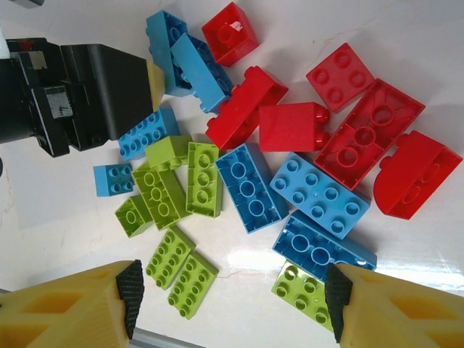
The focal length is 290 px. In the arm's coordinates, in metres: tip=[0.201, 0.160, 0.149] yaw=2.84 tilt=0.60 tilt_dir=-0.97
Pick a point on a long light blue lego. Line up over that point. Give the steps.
Long light blue lego: pixel (243, 170)
Going straight down, the gripper lands at: (315, 206)
Gap right in the image: about -0.057 m
Gap up in the image: about 0.022 m
Image right, in the arm's axes = (cos(yaw), sin(yaw)) = (cos(2.84), sin(2.84)) = (-0.955, 0.297)
Image up, in the arm's axes = (-sin(yaw), cos(yaw)) = (-0.297, -0.955)
Move = gap right * image right + gap up * image up = -0.057 * (-0.955, 0.297) + 0.022 * (-0.297, -0.955) = (0.048, -0.038) m
New position = tip + move = (0.201, 0.160) + (0.048, -0.038) = (0.249, 0.122) m
Distance to move = sqrt(0.048^2 + (-0.038)^2) = 0.061 m
Lined up already (within 0.02 m)? 0.061 >= 0.02, so no
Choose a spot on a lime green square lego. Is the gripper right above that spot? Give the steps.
Lime green square lego: pixel (196, 279)
Going straight down, the gripper lands at: (315, 206)
Gap right in the image: about -0.112 m
Gap up in the image: about -0.085 m
Image right, in the arm's axes = (cos(yaw), sin(yaw)) = (cos(2.84), sin(2.84)) = (-0.955, 0.297)
Image up, in the arm's axes = (-sin(yaw), cos(yaw)) = (-0.297, -0.955)
Move = gap right * image right + gap up * image up = -0.112 * (-0.955, 0.297) + (-0.085) * (-0.297, -0.955) = (0.132, 0.048) m
New position = tip + move = (0.201, 0.160) + (0.132, 0.048) = (0.333, 0.208) m
Distance to move = sqrt(0.132^2 + 0.048^2) = 0.140 m
Lined up (within 0.02 m)? 0.140 >= 0.02, so no
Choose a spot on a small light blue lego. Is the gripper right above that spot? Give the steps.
Small light blue lego: pixel (158, 126)
Going straight down, the gripper lands at: (315, 206)
Gap right in the image: about -0.142 m
Gap up in the image: about 0.059 m
Image right, in the arm's axes = (cos(yaw), sin(yaw)) = (cos(2.84), sin(2.84)) = (-0.955, 0.297)
Image up, in the arm's axes = (-sin(yaw), cos(yaw)) = (-0.297, -0.955)
Move = gap right * image right + gap up * image up = -0.142 * (-0.955, 0.297) + 0.059 * (-0.297, -0.955) = (0.118, -0.099) m
New position = tip + move = (0.201, 0.160) + (0.118, -0.099) = (0.319, 0.061) m
Distance to move = sqrt(0.118^2 + (-0.099)^2) = 0.154 m
Lined up (within 0.02 m)? 0.154 >= 0.02, so no
